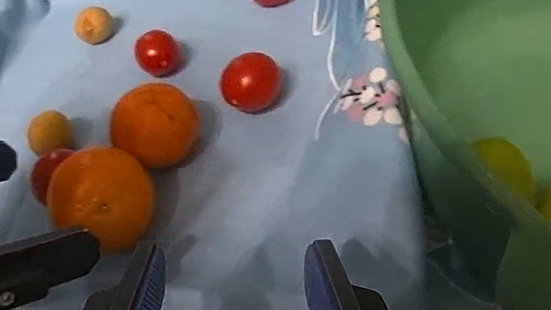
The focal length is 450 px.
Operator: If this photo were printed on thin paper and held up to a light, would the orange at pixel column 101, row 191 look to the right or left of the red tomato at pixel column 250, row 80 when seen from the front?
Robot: Left
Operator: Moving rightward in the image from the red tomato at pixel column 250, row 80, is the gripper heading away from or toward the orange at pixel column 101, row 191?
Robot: Away from
